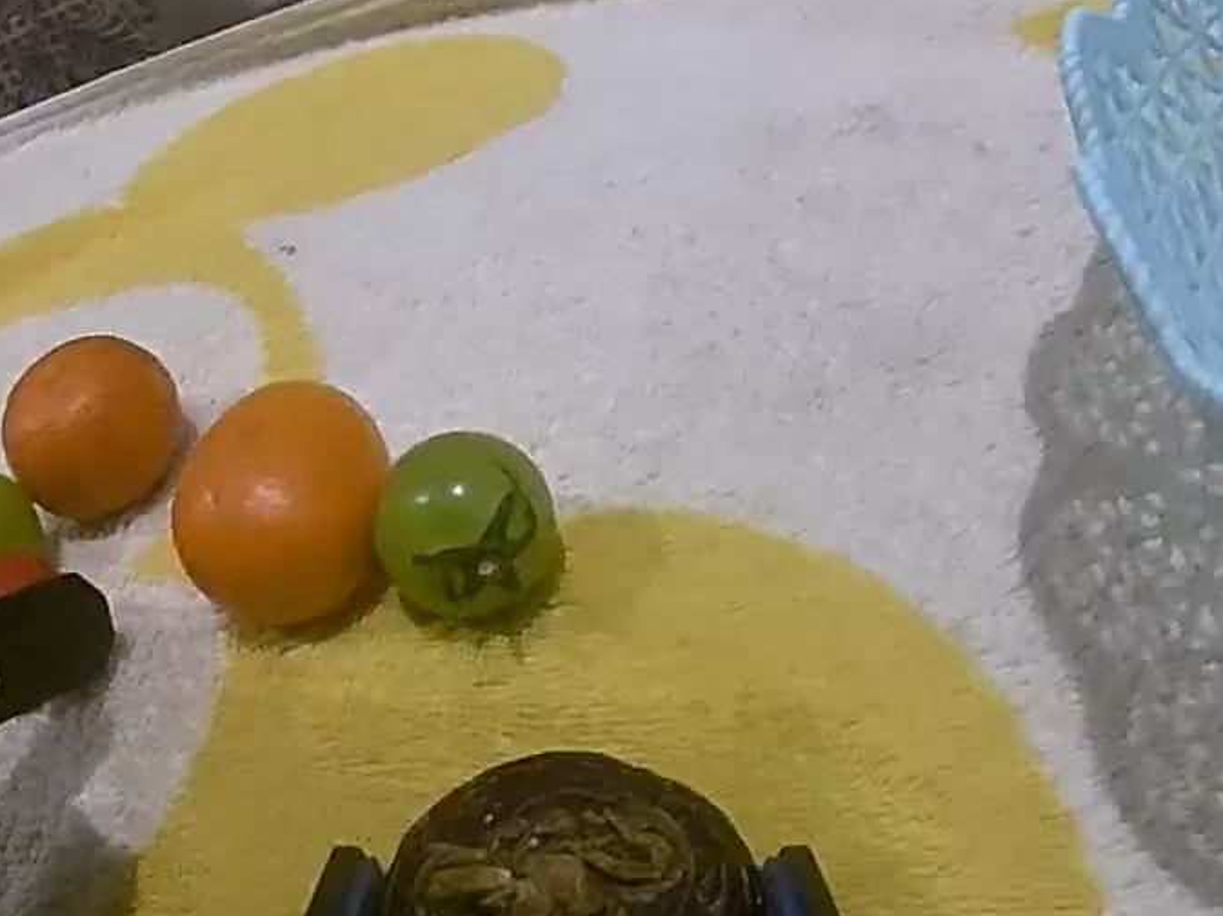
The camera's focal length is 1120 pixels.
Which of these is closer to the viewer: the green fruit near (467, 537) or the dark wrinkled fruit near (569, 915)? Looks like the dark wrinkled fruit.
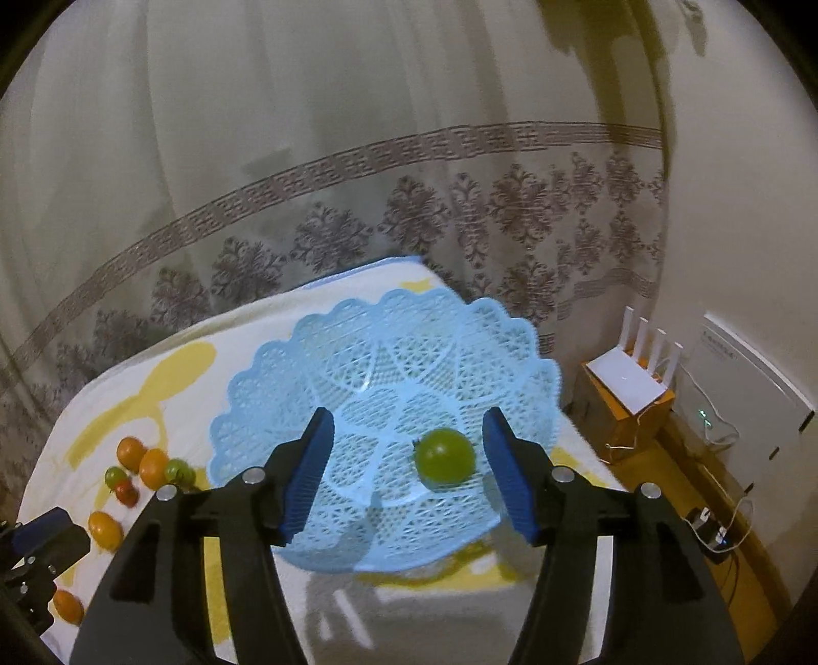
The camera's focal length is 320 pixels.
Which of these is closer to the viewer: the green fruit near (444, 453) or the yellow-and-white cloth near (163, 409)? Looks like the green fruit.
